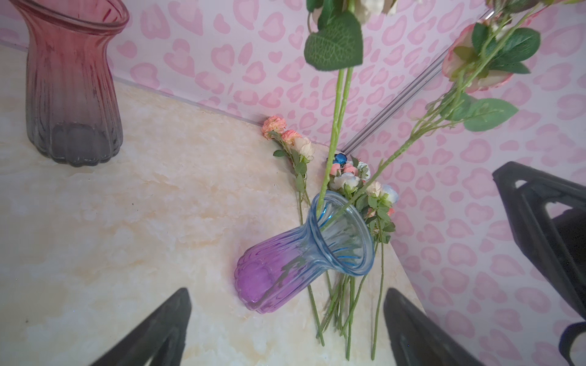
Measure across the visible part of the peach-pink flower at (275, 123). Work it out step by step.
Actual span: about 7.5 cm
Endpoints: (262, 132), (284, 119)
Span in the image = sqrt((284 - 262)^2 + (132 - 119)^2) = 26 px
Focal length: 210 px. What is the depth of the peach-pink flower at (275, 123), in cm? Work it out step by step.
Distance = focal length * actual span / span in the image = 210 * 7.5 / 26 = 60.6 cm
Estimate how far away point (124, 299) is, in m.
0.266
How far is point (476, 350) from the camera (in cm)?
59.2
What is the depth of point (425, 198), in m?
0.726
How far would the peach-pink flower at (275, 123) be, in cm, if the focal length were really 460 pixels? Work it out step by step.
Distance = focal length * actual span / span in the image = 460 * 7.5 / 26 = 132.7 cm
